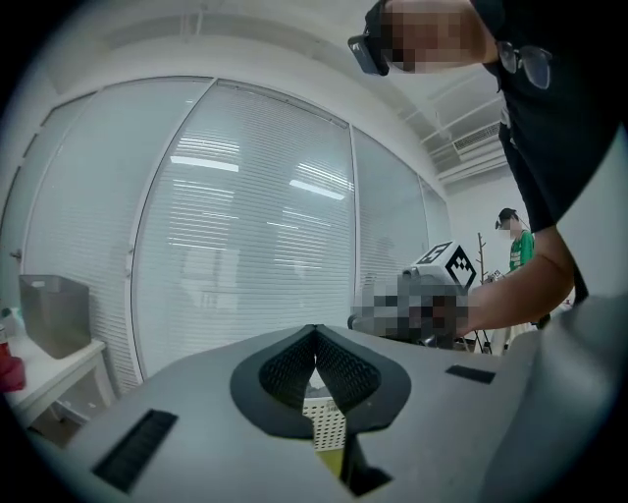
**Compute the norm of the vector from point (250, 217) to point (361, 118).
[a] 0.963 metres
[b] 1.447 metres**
b

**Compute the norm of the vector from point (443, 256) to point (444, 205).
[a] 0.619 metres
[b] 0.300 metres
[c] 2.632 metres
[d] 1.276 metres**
c

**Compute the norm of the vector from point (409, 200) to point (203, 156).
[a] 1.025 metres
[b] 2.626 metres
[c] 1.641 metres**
c

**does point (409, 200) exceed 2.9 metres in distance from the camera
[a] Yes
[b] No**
b

